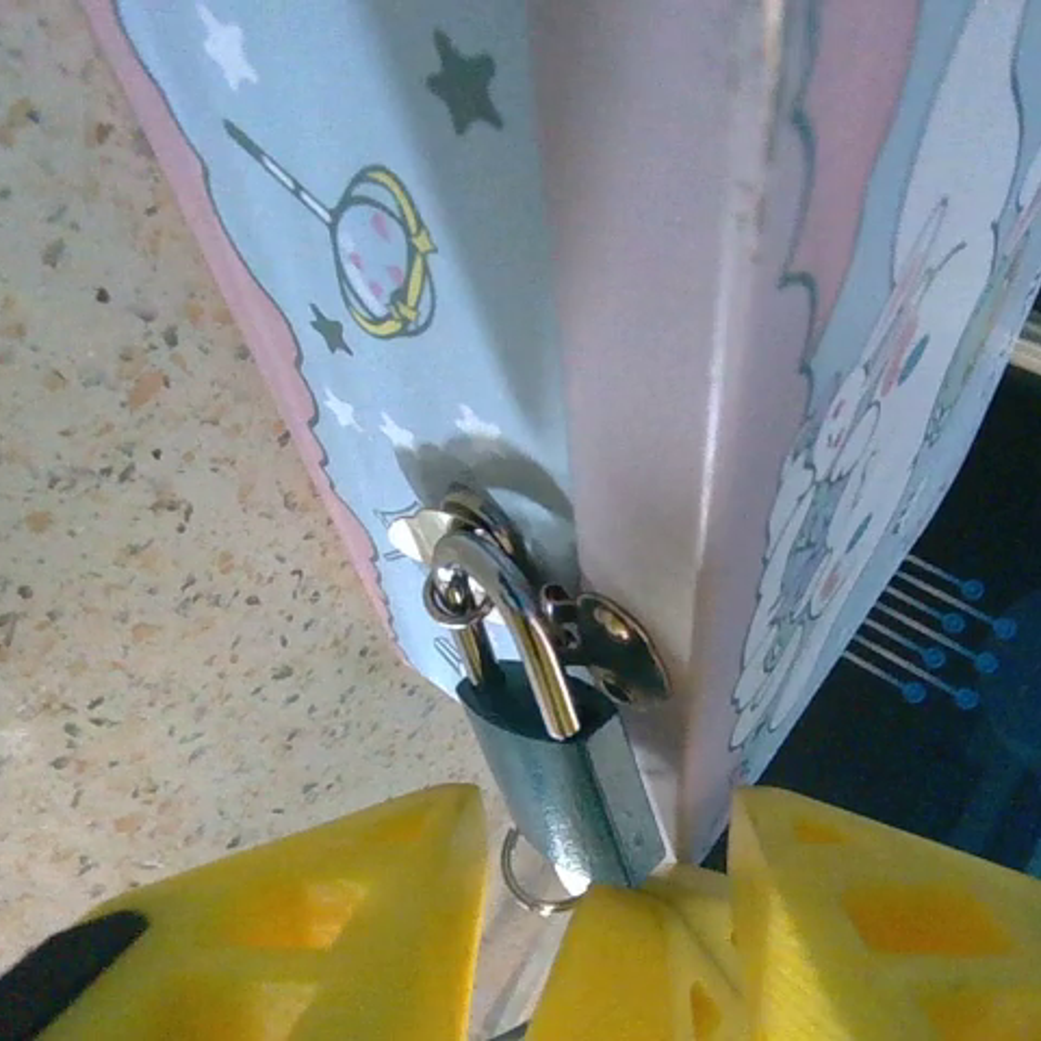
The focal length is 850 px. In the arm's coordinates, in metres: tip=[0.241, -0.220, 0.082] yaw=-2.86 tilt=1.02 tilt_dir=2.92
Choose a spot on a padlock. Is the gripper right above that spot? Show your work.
Padlock: pixel (562, 773)
Where the gripper would land: (530, 776)
Error right in the picture ≈ 0.003 m
Error up in the picture ≈ -0.001 m
Picture right, in the arm's axes = (cos(yaw), sin(yaw)) = (cos(-2.86), sin(-2.86)) = (-0.961, -0.278)
Picture up, in the arm's axes = (-sin(yaw), cos(yaw)) = (0.278, -0.961)
Move = error right × picture right + error up × picture up = 0.003 × (-0.961, -0.278) + (-0.001) × (0.278, -0.961) = (-0.003, 0.000) m
Goal = tip + move = (0.241, -0.220) + (-0.003, 0.000) = (0.238, -0.220) m
Distance to move = √((-0.003)² + 0.000²) = 0.003 m
Lined up (within 0.02 m)? 0.003 < 0.02, so yes
